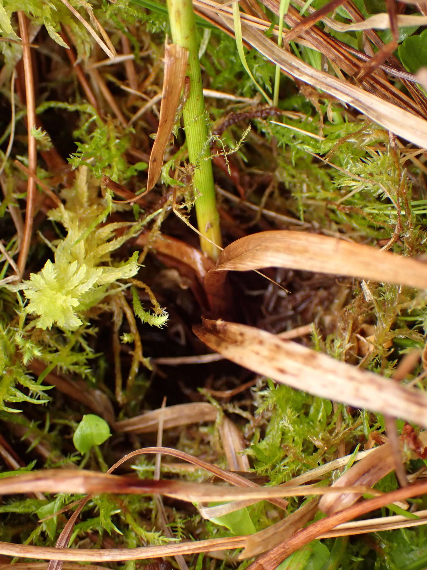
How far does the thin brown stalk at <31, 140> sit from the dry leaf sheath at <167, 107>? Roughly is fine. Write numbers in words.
three centimetres
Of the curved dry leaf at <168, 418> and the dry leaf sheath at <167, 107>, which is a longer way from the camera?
the curved dry leaf
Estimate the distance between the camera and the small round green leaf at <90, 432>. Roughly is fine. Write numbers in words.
eight centimetres
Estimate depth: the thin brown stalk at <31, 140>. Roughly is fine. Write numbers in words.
eight centimetres
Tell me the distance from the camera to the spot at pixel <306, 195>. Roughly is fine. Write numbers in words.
nine centimetres
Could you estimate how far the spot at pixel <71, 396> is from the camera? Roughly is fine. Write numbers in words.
nine centimetres
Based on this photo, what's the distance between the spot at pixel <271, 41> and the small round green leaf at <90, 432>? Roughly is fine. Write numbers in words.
six centimetres
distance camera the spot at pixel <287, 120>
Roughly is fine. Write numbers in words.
eight centimetres
